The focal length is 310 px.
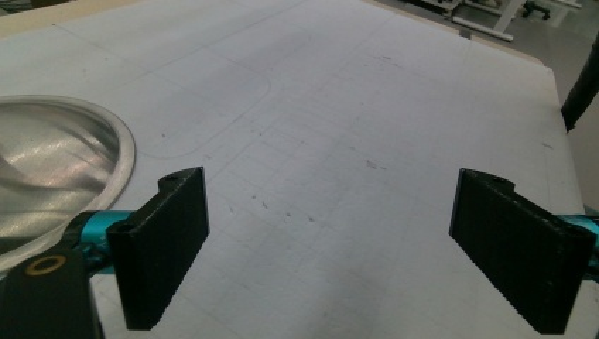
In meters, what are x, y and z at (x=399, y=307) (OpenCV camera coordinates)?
(0.053, 0.074, 0.164)

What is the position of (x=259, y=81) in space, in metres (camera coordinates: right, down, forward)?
(-0.039, -0.085, 0.296)

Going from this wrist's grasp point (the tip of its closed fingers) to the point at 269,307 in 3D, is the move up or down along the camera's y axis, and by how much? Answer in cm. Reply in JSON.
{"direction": "down", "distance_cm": 6.2}

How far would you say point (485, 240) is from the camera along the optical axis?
83mm

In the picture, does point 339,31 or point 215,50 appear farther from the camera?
point 339,31

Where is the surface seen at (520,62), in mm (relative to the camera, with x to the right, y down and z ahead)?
(326, -157, 449)

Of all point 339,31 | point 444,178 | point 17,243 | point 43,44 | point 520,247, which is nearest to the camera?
point 520,247

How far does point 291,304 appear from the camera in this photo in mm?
156

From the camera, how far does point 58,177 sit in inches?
7.20

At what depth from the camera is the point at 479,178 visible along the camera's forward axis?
88 millimetres

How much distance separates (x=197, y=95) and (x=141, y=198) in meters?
0.114

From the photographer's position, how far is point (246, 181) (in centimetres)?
20.7

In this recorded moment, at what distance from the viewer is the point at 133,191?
187 mm

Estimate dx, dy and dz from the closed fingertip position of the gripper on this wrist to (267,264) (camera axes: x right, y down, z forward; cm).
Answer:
(-2.7, 4.5, 5.5)

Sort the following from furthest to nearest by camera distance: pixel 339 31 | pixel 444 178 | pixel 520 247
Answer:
pixel 339 31 > pixel 444 178 > pixel 520 247

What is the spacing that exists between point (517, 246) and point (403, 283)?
4.42 inches

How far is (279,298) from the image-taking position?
157 mm

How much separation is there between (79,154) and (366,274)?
0.641 feet

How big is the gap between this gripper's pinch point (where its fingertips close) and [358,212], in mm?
98

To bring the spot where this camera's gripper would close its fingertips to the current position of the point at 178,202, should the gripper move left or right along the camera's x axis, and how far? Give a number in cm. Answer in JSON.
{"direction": "left", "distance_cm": 4.2}

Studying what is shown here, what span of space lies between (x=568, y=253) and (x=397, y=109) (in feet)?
0.840

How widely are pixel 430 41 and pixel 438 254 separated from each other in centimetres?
36.2

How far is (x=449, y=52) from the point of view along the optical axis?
428 millimetres

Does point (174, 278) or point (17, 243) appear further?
point (17, 243)

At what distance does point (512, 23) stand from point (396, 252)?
358.9 centimetres

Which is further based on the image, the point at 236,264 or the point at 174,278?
the point at 236,264

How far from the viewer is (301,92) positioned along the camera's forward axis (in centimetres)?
29.4
